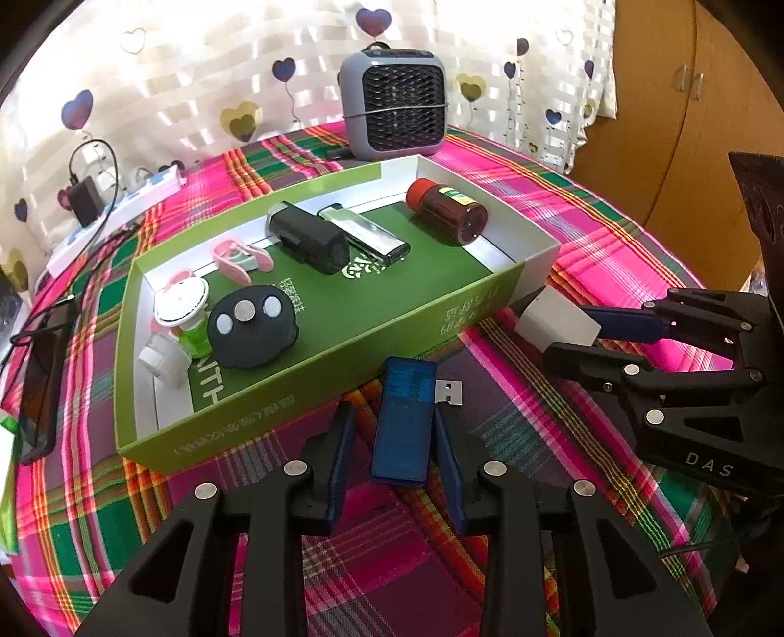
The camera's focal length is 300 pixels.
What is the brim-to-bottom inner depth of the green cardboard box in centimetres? 3.4
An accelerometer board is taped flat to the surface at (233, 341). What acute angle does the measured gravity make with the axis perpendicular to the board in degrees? 33
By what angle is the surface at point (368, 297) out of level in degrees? 1
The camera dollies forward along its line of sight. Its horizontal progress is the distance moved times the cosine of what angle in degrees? 50
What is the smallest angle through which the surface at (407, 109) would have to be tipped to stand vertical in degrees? 9
